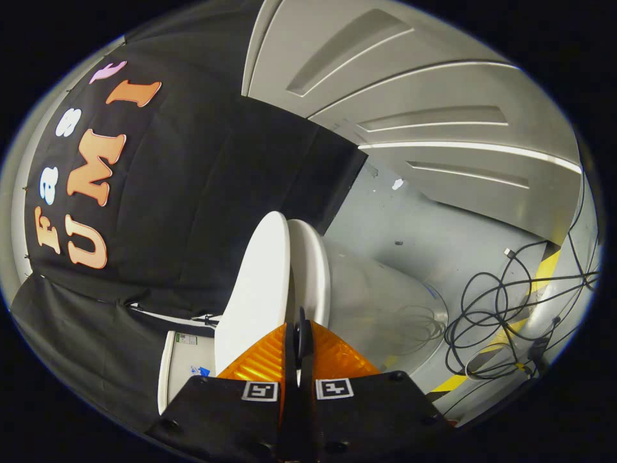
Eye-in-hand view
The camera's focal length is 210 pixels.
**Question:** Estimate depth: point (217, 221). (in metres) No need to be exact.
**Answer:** 1.02 metres

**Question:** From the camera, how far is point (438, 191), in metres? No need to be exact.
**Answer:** 0.43 metres

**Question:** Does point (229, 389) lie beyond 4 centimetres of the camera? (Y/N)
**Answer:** Y

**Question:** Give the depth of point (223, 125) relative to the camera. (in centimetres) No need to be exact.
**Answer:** 78 centimetres

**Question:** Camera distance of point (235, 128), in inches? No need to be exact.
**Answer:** 32 inches

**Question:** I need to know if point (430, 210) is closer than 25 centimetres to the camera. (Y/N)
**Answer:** N

